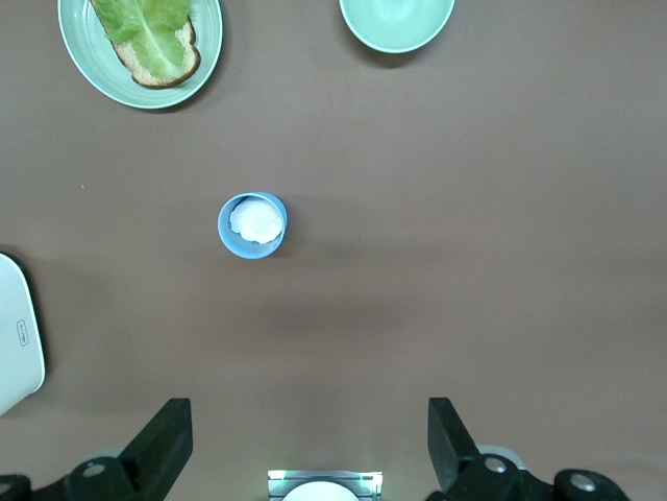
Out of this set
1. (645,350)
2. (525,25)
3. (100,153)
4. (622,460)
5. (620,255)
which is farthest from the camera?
(622,460)

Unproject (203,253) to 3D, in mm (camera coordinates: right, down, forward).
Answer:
(-195, -3, 592)

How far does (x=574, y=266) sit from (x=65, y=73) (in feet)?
2.501

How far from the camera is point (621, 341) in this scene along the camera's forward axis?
2.059ft

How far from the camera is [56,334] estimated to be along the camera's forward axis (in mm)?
625

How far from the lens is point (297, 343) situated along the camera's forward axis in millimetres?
628

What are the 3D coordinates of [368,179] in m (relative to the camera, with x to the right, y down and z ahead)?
(0.044, -0.106, 0.565)

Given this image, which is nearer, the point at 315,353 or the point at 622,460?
the point at 315,353

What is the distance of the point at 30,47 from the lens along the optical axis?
1.716 feet

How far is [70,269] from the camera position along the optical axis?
1.964 feet

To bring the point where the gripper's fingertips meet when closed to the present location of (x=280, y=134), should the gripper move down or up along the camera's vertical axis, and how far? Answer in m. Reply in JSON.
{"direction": "up", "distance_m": 0.227}

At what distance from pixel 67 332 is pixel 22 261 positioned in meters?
0.124

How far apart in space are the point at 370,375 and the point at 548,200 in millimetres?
372

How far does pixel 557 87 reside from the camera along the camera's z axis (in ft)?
1.754

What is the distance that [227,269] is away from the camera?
598 mm

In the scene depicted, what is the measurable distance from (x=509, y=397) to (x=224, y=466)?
19.31 inches

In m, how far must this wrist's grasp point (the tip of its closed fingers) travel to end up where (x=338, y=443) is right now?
0.569

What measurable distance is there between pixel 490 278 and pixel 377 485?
40.9cm

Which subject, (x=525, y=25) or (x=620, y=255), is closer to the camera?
(x=525, y=25)

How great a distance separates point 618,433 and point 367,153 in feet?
2.045

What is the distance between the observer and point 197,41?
1.695ft

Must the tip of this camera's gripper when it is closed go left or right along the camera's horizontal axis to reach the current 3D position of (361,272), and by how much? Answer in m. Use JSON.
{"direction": "right", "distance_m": 0.046}

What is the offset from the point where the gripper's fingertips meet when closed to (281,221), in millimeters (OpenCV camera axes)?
(-59, -104, 351)

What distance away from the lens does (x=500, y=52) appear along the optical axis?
0.524 metres

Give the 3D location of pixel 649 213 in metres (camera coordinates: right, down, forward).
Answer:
(0.451, -0.060, 0.576)

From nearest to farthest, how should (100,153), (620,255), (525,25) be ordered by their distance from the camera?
(525,25) < (100,153) < (620,255)

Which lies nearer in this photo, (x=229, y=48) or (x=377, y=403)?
(x=229, y=48)
